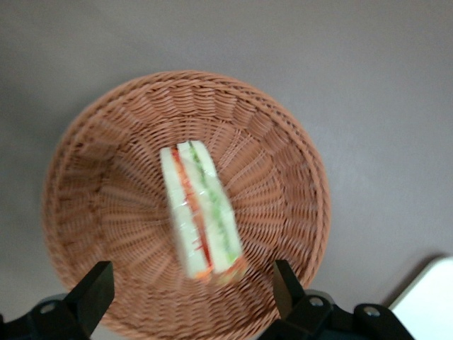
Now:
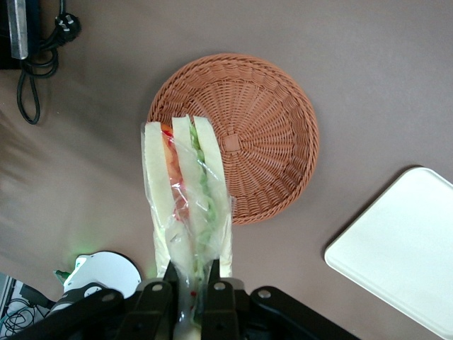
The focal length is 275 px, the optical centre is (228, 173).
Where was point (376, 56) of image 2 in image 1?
[394, 106]
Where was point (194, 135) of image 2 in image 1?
moved
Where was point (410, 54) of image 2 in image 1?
[434, 109]
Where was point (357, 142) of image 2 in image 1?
[370, 219]
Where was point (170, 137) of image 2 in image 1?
moved
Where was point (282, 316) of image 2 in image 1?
on the gripper
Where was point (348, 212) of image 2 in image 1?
hidden
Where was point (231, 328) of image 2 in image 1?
on the gripper
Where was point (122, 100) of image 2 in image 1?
[13, 132]
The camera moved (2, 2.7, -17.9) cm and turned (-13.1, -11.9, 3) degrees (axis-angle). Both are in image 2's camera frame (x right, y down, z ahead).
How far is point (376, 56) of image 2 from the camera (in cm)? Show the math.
Same point in image 1: (394, 106)
Lens distortion: small
With the camera's turn undone = (394, 106) rotated by (13.1, 11.9, -3) degrees = (502, 1)
Parallax in x = 502 − 376 = 126 px
Pixels from centre = 502 − 228 = 274 px
Depth = (focal length × move right − pixels from centre × move ahead) ÷ parallax = (275 × 2 − 274 × (-17.9)) ÷ 126 = (550 − (-4904.6)) ÷ 126 = 5454.6 ÷ 126 = 43.3 cm
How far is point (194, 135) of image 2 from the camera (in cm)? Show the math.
Same point in image 1: it moved, so can't triangulate
Depth ≈ 16.5 cm
